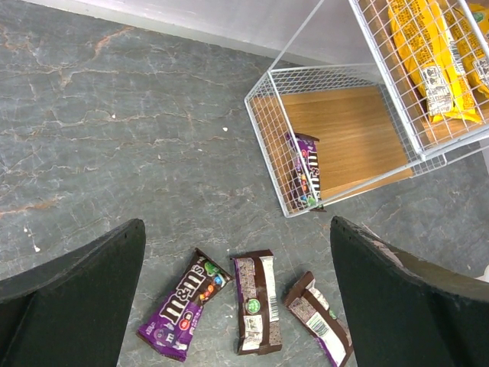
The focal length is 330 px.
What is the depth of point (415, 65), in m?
0.29
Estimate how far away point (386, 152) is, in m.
0.60
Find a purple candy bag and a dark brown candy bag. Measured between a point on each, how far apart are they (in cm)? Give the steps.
Purple candy bag: pixel (166, 332), depth ≈ 36.4 cm
Dark brown candy bag: pixel (260, 342), depth ≈ 41.2 cm
Offset in the image plane ≈ 11.2 cm
Depth offset = 41.2 - 36.4 = 4.8 cm
Total distance = √(offset in the image plane² + depth offset²) = √(11.2² + 4.8²) = 12.2 cm
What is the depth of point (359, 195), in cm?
56.6
